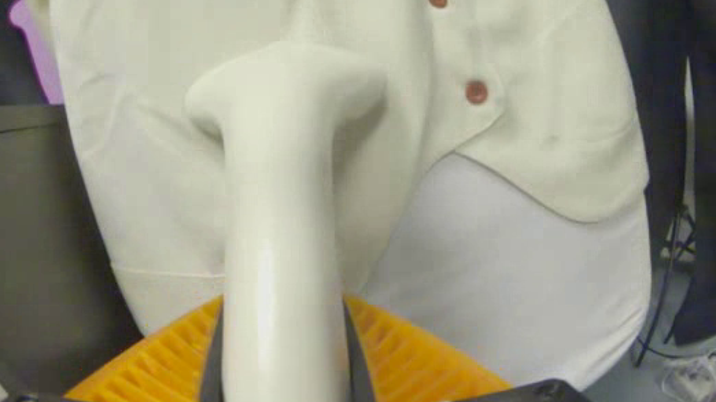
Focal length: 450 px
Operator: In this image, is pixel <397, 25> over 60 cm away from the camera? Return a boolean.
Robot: false
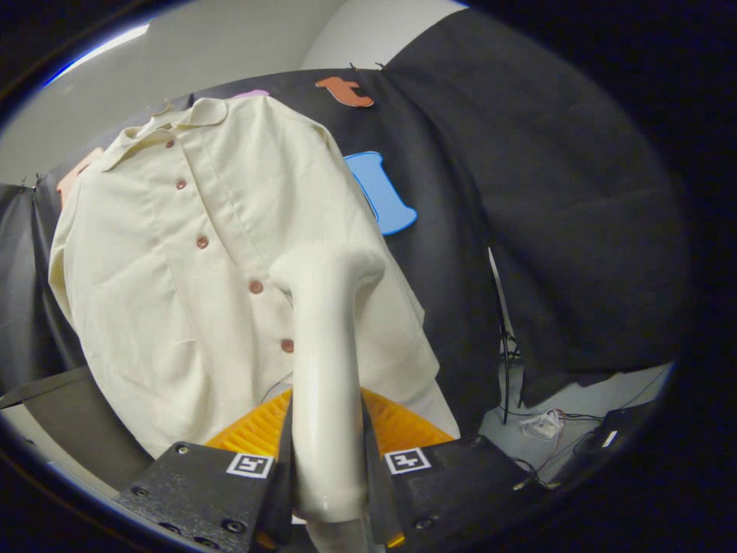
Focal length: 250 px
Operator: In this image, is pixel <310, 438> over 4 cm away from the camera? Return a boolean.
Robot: true
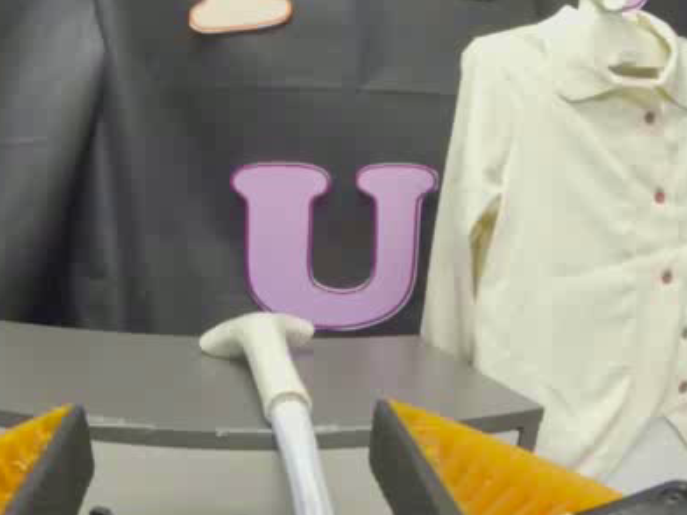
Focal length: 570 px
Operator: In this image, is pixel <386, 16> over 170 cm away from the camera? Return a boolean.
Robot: false
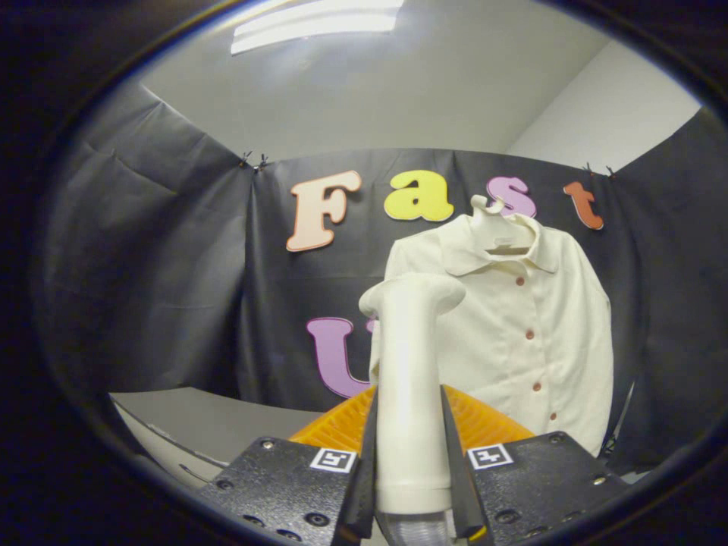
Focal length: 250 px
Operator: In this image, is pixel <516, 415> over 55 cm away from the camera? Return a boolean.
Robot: false
